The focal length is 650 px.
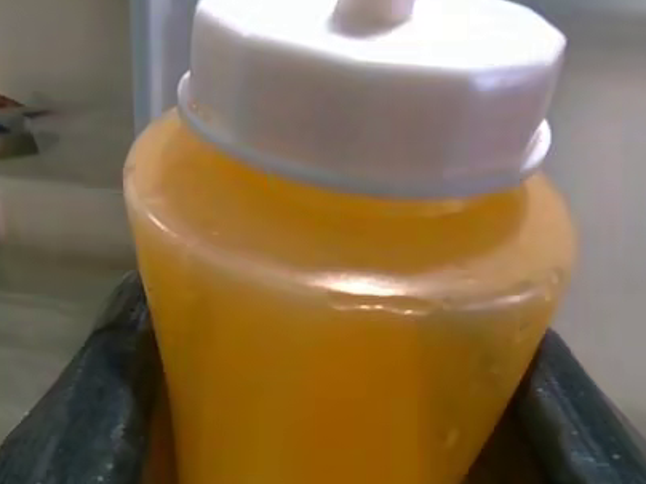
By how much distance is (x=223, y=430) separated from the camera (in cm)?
6.4

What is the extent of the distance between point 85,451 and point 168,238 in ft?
0.066

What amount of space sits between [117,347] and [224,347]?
13mm

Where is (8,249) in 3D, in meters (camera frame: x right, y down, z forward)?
(-0.425, 0.011, 0.839)

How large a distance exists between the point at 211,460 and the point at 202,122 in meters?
0.035

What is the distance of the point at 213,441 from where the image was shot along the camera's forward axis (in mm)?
66

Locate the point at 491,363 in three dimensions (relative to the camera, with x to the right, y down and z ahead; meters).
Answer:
(0.015, 0.011, 0.061)

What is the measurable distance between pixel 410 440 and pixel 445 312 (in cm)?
1.5

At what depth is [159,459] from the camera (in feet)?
0.207

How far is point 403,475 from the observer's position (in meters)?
0.066

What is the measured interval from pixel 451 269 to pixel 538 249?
0.039 feet

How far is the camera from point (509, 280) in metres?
0.059

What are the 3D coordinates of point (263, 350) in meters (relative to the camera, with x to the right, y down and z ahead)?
(-0.005, 0.010, 0.057)

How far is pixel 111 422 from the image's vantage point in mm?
57

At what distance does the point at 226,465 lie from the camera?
0.219 feet

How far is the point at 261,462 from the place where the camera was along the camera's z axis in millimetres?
65

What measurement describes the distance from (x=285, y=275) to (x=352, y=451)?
0.067 feet

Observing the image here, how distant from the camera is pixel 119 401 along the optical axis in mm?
59
